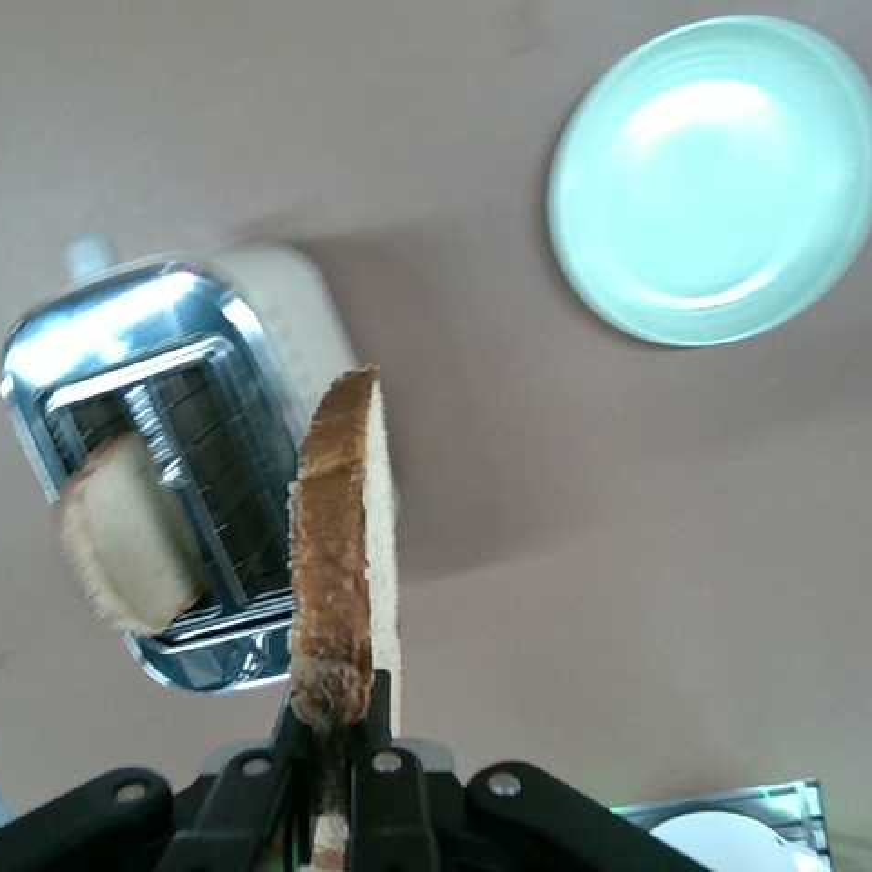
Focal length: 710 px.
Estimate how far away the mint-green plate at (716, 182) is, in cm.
46.2
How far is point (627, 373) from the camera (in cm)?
51.5
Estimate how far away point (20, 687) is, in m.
0.670
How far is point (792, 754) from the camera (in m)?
0.601
